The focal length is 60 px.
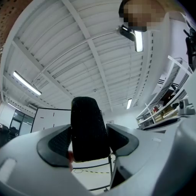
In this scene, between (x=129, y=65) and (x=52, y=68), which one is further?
(x=129, y=65)

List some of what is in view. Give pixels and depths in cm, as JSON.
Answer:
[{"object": "eraser", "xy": [86, 130], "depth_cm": 8.3}]

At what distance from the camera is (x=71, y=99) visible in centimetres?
223.7

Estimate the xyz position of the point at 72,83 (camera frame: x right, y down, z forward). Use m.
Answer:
(-0.902, -0.507, 1.901)

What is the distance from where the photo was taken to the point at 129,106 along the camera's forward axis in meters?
3.340

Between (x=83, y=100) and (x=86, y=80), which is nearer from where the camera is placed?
(x=83, y=100)

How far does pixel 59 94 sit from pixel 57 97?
329 mm

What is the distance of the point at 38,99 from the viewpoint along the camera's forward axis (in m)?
1.988

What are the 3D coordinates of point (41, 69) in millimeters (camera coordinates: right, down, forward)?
(-1543, -824, 1065)

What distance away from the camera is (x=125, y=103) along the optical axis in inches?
149.56

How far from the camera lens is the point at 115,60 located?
1527mm

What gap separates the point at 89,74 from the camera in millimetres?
1743

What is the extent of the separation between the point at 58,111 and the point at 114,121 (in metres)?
3.873

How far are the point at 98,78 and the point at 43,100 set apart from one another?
2.925 m

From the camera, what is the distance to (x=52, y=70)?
1.310 metres

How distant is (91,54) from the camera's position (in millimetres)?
1265

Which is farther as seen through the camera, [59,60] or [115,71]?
[115,71]

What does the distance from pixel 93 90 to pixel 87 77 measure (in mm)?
662
